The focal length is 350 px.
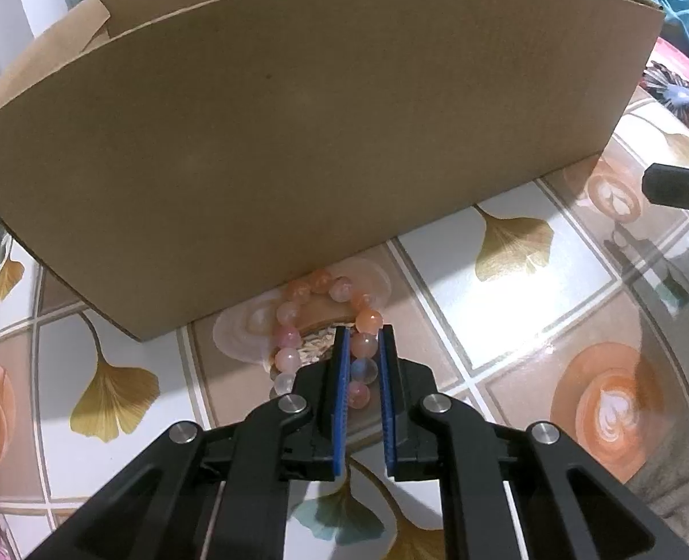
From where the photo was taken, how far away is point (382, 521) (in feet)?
0.325

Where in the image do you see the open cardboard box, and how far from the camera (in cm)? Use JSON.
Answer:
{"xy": [304, 114], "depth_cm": 7.9}

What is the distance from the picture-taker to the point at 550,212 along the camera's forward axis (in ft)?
0.517

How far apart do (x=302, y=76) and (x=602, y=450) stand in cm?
16.4

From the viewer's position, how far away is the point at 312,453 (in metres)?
0.070

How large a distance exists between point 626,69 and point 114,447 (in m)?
0.291

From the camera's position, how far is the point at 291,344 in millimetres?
133

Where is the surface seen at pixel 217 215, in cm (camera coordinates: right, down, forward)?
(-3.7, -1.8, 9.6)

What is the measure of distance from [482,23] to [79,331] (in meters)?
0.204

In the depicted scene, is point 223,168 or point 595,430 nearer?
point 223,168

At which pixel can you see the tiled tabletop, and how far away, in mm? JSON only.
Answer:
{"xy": [510, 321], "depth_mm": 132}

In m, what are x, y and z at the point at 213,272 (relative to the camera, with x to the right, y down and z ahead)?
(-0.046, -0.002, 0.118)

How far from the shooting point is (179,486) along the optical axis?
53mm

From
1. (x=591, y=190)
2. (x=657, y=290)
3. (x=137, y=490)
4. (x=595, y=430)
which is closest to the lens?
(x=137, y=490)

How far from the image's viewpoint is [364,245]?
0.480 feet

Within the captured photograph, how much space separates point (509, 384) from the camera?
0.119m

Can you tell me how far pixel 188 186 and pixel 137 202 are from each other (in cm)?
1.5

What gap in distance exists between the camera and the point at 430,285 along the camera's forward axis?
0.143m

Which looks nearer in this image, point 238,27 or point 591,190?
point 238,27
